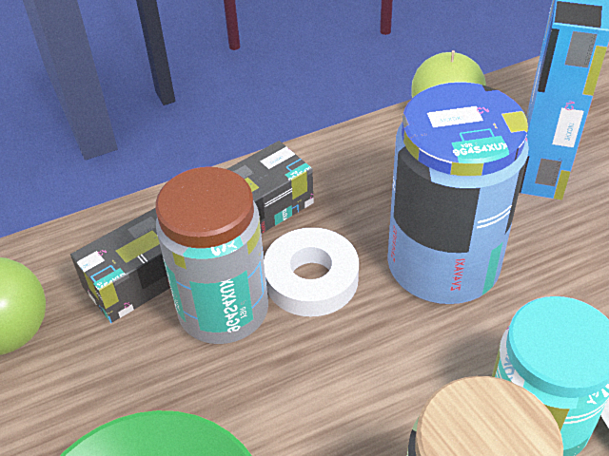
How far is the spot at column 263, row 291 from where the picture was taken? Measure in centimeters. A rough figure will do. about 57 centimeters
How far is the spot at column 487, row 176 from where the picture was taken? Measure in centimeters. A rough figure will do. about 51 centimeters
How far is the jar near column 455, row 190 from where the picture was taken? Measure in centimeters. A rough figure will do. about 51 centimeters
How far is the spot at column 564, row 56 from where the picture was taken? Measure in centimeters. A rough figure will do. about 57 centimeters
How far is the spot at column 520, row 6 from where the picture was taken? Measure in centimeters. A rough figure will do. about 209 centimeters
